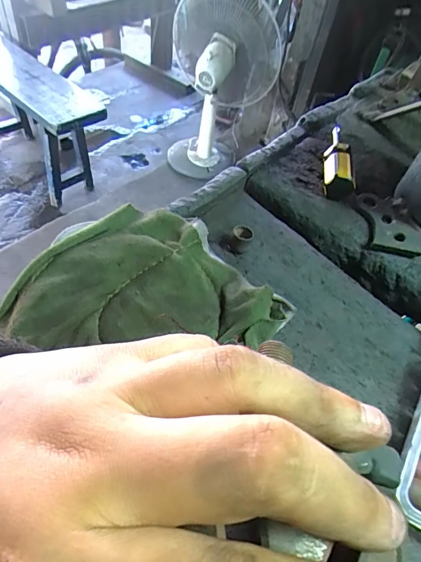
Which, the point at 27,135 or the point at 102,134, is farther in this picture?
the point at 102,134

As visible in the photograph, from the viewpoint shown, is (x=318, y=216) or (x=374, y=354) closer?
(x=374, y=354)

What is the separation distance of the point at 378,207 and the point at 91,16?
242.9 cm

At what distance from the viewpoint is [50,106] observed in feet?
5.358

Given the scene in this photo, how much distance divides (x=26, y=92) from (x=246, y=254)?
1710mm

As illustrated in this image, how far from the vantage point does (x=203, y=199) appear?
28.3 cm

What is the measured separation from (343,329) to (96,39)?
265.3 centimetres

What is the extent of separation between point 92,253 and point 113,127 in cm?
242.5

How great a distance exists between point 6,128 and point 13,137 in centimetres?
8.4

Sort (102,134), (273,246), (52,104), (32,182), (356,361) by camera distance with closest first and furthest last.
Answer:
(356,361) < (273,246) < (52,104) < (32,182) < (102,134)

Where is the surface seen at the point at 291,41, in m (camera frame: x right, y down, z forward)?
(0.308, -0.908, 1.615)

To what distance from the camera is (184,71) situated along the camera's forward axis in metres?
2.598

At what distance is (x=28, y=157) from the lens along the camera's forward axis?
2.080 meters

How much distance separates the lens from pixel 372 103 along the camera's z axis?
0.398 meters

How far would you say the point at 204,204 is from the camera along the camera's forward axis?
0.931 feet

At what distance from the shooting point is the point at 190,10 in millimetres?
2033

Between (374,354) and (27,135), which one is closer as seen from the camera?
(374,354)

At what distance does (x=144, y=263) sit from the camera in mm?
234

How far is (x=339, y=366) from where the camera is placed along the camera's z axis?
9.03 inches

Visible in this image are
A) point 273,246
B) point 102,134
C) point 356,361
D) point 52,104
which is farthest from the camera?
point 102,134

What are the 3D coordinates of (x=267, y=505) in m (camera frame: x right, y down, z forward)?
(0.010, 0.041, 0.067)

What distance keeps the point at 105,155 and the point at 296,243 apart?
212.2 cm

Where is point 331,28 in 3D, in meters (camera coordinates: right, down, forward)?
(0.427, -0.880, 1.496)
